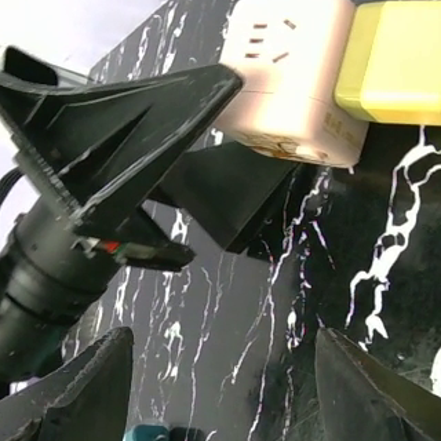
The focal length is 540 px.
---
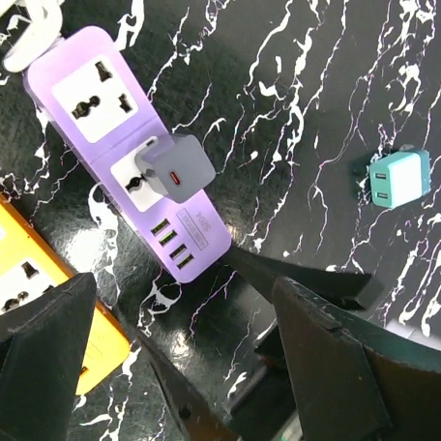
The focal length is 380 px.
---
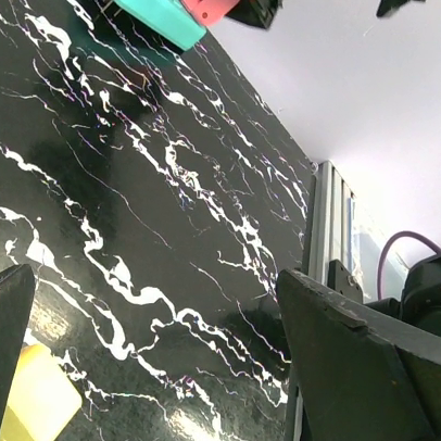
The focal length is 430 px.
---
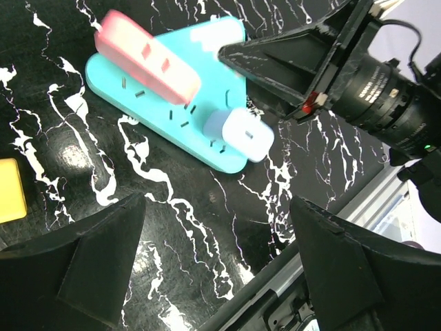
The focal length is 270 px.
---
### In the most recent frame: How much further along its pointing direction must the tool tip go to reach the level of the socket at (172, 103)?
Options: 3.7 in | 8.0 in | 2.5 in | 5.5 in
3.7 in

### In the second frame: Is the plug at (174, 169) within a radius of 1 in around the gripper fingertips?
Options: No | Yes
No

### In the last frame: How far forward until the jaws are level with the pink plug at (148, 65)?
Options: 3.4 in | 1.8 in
3.4 in

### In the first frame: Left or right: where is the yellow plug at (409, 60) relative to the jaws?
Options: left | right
right

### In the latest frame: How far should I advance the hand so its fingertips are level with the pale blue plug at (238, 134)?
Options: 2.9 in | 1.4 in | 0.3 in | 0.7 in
2.9 in

